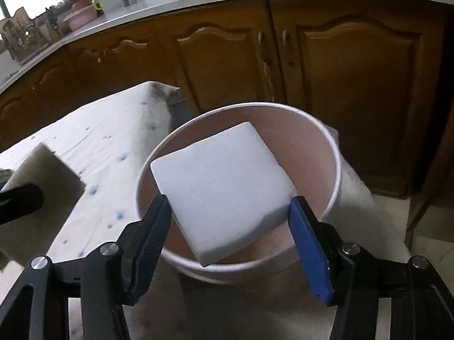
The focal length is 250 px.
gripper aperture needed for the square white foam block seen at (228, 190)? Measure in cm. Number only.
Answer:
5.5
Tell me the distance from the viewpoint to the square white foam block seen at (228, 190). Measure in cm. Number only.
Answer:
11.4
